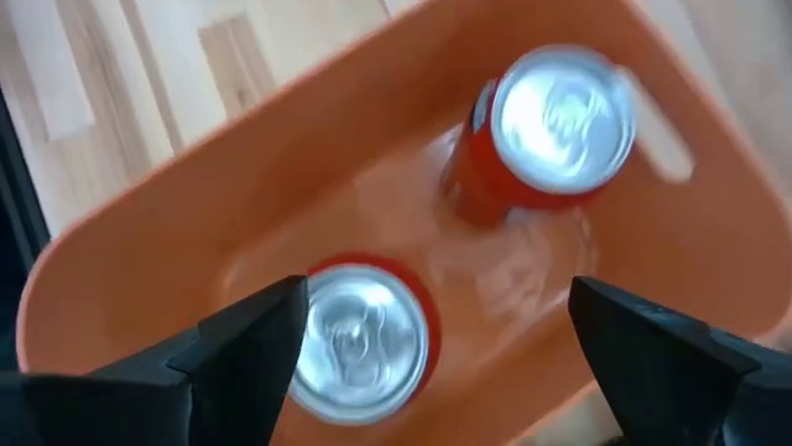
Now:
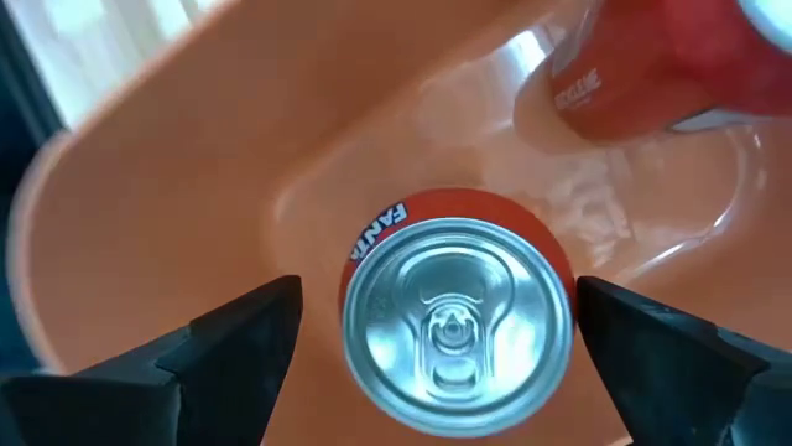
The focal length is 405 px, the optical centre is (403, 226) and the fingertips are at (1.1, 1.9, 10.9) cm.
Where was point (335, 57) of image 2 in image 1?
[284, 161]
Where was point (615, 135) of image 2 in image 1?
[487, 222]
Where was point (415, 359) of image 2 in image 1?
[330, 369]
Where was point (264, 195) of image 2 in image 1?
[217, 264]
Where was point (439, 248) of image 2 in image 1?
[347, 289]
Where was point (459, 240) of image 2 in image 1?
[360, 283]
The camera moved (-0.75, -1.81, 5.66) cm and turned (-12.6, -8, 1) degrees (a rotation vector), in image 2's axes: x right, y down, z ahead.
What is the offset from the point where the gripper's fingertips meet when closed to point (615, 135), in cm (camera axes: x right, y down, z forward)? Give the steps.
In image 1: (487, 222)
Lens distortion: small
Without the rotation = (487, 222) rotated by (12.6, 8, -1) degrees = (551, 127)
Parallax in x = 551 - 615 = -64 px
Pixels from centre = 551 - 403 = 148 px
Depth = (focal length · move right - pixels from centre · move ahead) / parallax = (405 · (-0.75) - 148 · 5.66) / (-64) = (-303.75 - 837.68) / (-64) = -1141.43 / (-64) = 17.8 cm
Right of the camera = (x - centre x) · depth / focal length = (615 - 403) · 17.8 / 405 = 9.3 cm
Down from the camera = (y - centre y) · depth / focal length = (135 - 226) · 17.8 / 405 = -4.0 cm
From the fingertips = (right, down, depth) - fingertips = (9.3, -4.0, 17.8) - (1.1, 1.9, 10.9) = (8.2, -5.9, 6.9) cm
Between the fingers? no
